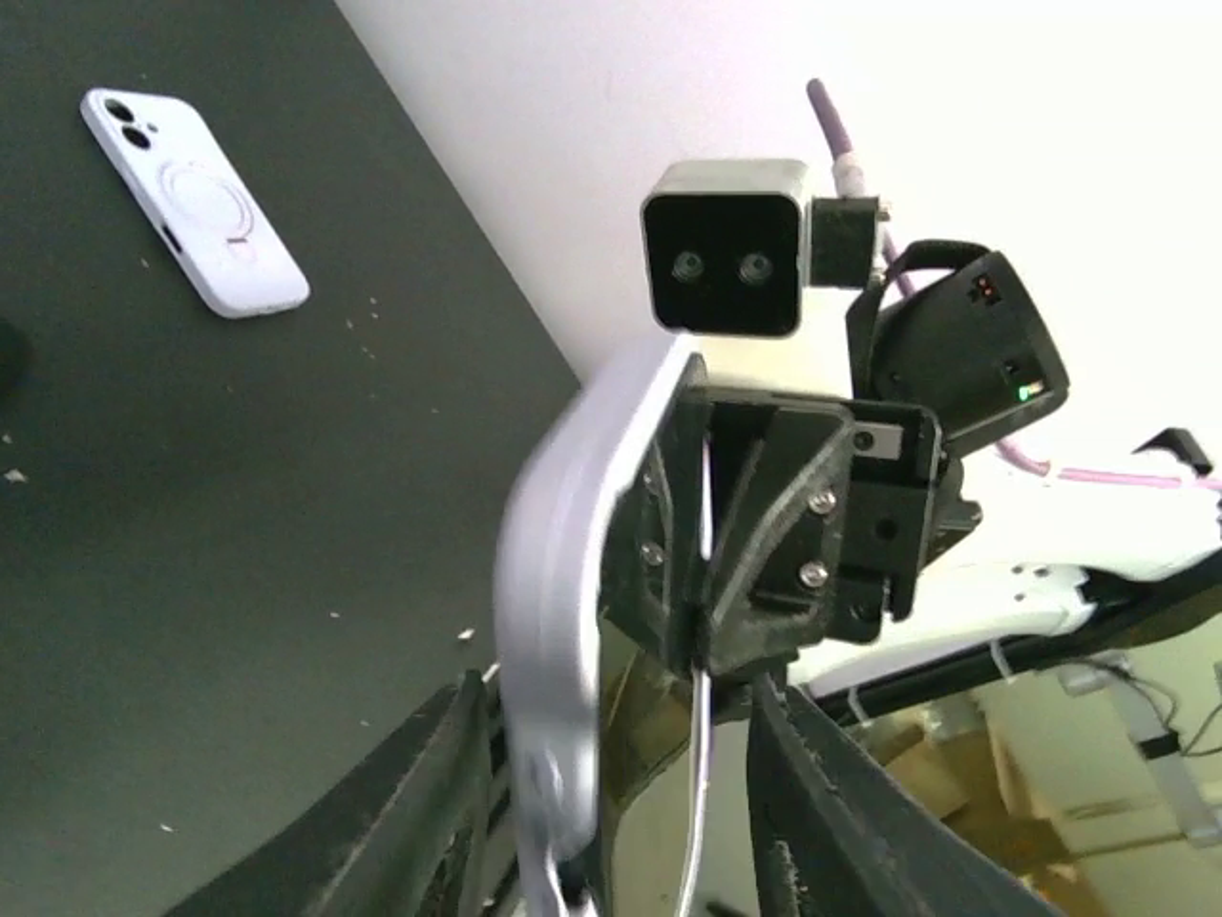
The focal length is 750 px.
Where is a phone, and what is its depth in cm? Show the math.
Position in the image: (155, 138)
Endpoints: (125, 92), (269, 312)
Size in the image = √((269 - 125)² + (312 - 92)²) = 263 px
True size ≈ 15.2 cm
Depth = focal length × true size / size in the image = 750 × 15.2 / 263 = 43.3 cm
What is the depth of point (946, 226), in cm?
65.5
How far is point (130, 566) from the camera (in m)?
0.34
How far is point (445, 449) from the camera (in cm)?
54.8
